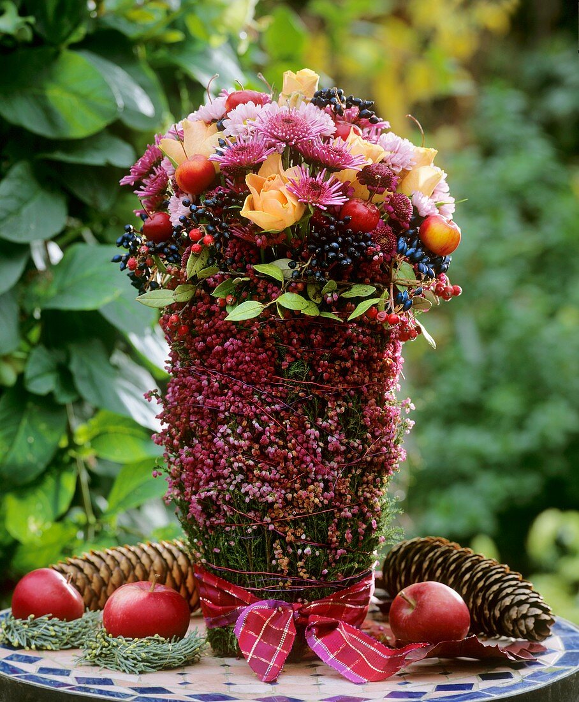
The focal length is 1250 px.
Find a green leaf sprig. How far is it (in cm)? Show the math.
Position in the image: (142, 651)
Opposite edges: (78, 660), (204, 648)
Apparent span = sqrt((204 - 78)**2 + (660 - 648)**2) = 127 px
Physical span ~ 9.3 cm
Depth = focal length * physical span / apparent span = 1250 * 9.3 / 127 = 91.5 cm
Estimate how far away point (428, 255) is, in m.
0.94
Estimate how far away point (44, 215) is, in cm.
125.5
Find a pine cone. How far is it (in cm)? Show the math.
Position in the image: (473, 584)
Opposite edges: (391, 549), (551, 625)
Apparent span = sqrt((551 - 391)**2 + (625 - 549)**2) = 177 px
Physical span ~ 14.1 cm
Depth = focal length * physical span / apparent span = 1250 * 14.1 / 177 = 99.6 cm
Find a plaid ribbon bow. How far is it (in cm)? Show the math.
Position in the image: (308, 618)
Opposite edges: (201, 604), (410, 657)
Apparent span = sqrt((410 - 201)**2 + (657 - 604)**2) = 216 px
Physical span ~ 15.8 cm
Depth = focal length * physical span / apparent span = 1250 * 15.8 / 216 = 91.4 cm
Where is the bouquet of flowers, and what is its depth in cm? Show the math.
Position in the image: (286, 334)
Opposite edges: (286, 654), (294, 73)
Apparent span = sqrt((294 - 286)**2 + (654 - 73)**2) = 581 px
Physical span ~ 42.9 cm
Depth = focal length * physical span / apparent span = 1250 * 42.9 / 581 = 92.3 cm
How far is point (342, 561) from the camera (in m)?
0.95
